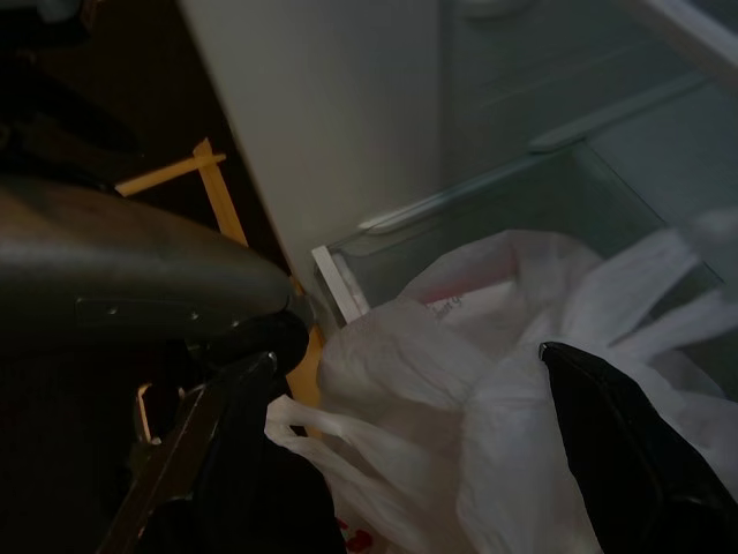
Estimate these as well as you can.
Input: Is point (669, 471) nearer to the camera than point (248, 399), or the other way round?
Output: point (669, 471)
Input: Is point (250, 390) nearer to the camera than point (153, 509), or the other way round?
Output: point (153, 509)
Input: What's the distance from my viewpoint to point (145, 484) in centimeters?
Output: 7.1
Input: Judging from the image, how far is point (221, 409) from point (153, 509) in centimeters?
Output: 2.0
Input: How much distance separates the camera from point (211, 435) in centimeters?
Output: 7.8
Input: Camera-to-point (221, 409) range in centimeters?
Output: 8.3
